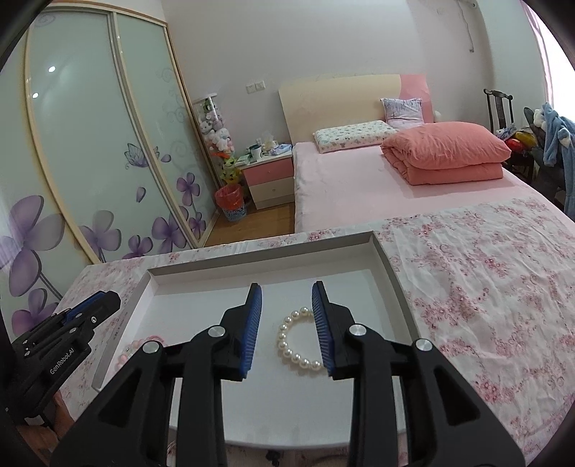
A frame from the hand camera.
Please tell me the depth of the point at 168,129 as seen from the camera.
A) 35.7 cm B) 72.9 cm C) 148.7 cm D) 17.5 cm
C

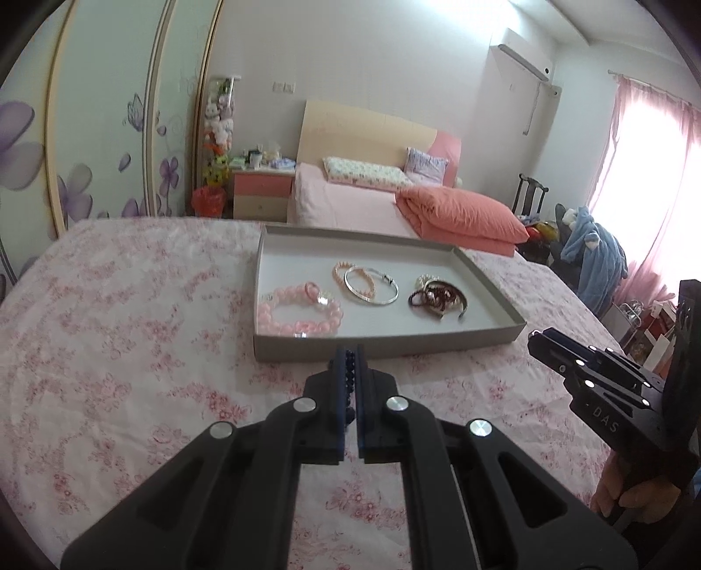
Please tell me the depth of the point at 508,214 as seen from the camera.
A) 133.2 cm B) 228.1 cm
A

